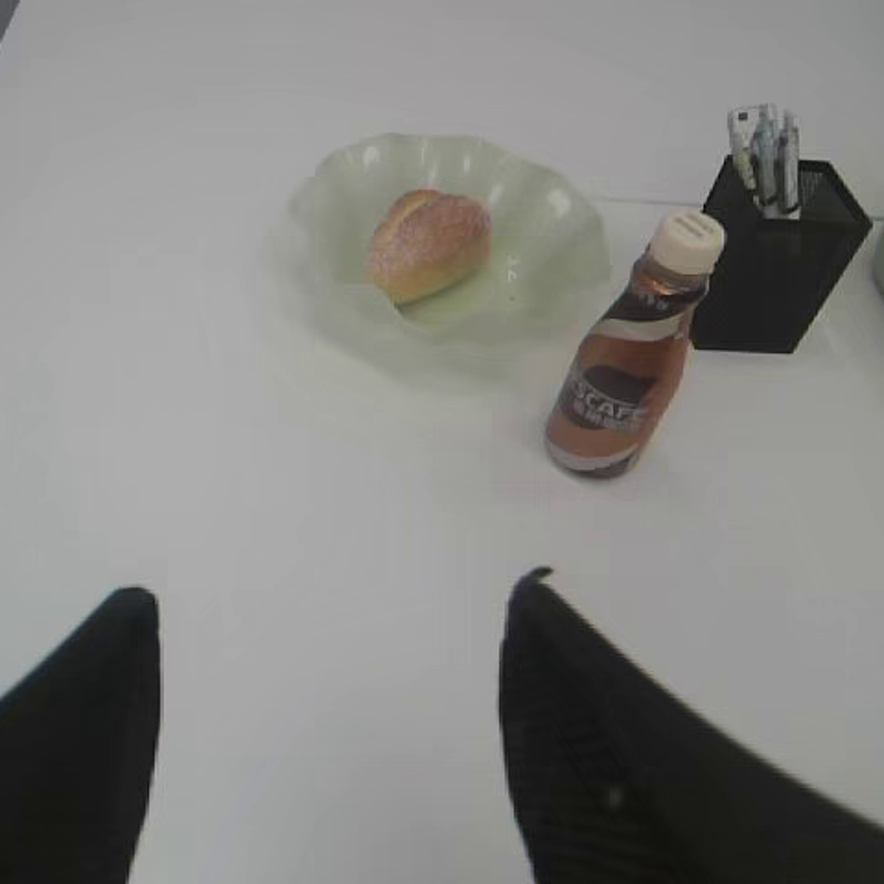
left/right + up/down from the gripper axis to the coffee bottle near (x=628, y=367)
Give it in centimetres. right 16.1 / down 7.8
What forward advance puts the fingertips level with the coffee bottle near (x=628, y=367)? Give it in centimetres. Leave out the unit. 35.7
